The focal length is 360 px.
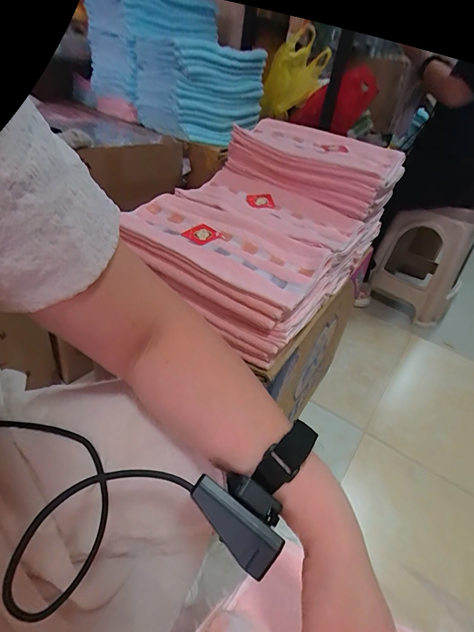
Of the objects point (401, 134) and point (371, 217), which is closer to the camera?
point (371, 217)

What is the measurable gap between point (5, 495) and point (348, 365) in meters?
1.066

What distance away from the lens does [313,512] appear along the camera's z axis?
249 millimetres

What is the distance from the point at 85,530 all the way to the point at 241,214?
0.525 m

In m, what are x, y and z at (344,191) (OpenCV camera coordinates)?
(0.207, -0.240, 0.686)

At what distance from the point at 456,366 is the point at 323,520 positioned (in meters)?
1.261

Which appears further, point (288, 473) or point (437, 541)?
point (437, 541)

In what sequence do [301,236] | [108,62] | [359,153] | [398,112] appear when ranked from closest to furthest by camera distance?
[301,236]
[359,153]
[108,62]
[398,112]

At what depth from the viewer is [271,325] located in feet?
1.496

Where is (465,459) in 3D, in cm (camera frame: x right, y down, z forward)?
(61.2, 38.4, 95.5)

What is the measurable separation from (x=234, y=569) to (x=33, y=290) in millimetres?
470

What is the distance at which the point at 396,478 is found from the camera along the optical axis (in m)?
0.883

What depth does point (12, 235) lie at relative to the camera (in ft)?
0.628

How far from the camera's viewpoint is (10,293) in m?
0.212

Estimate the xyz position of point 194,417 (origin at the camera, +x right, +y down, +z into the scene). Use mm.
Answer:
(-32, 78, 272)

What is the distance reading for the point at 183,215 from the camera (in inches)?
24.09

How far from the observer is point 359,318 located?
150.4 cm

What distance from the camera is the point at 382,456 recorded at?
0.923 meters

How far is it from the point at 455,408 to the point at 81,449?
1156 millimetres

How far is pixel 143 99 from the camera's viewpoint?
96.6 cm

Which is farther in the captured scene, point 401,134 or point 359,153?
point 401,134

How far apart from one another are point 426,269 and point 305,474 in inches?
67.66

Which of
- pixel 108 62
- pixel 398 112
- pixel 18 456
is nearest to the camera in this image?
pixel 18 456
